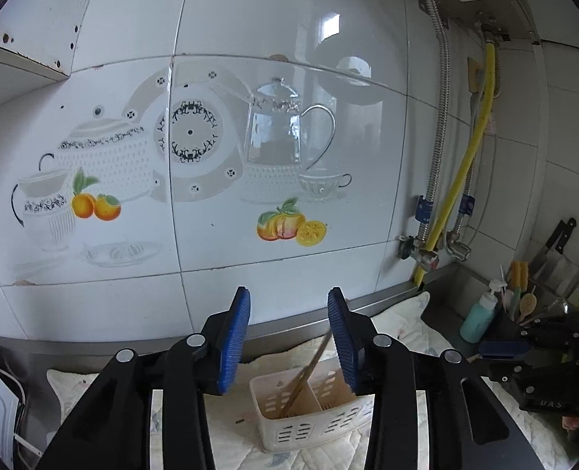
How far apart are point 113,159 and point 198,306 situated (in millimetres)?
216

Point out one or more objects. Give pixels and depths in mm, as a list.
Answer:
- white slotted utensil caddy (306,423): 207 mm
- wooden chopstick (306,372): 251 mm

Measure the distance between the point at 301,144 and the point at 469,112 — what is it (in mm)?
434

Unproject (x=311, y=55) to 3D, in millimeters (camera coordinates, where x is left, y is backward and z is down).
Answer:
(-26, -235, -216)

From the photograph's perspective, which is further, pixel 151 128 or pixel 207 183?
pixel 207 183

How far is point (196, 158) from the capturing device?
238 millimetres

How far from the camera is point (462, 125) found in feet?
1.269

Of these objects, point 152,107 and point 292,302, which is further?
point 292,302

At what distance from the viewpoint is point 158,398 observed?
0.961ft

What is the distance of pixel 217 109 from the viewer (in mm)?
226

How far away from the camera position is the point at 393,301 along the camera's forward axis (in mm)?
444

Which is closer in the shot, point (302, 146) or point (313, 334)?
point (302, 146)

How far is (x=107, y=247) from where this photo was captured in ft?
0.750

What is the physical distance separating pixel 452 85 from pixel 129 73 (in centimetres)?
53.6

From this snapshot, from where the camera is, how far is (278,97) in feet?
0.804

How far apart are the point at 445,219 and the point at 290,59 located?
15.59 inches

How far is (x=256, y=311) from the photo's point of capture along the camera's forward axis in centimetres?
35.1

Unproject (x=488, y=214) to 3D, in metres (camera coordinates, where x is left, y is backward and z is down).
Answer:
(-0.503, -0.464, -0.051)
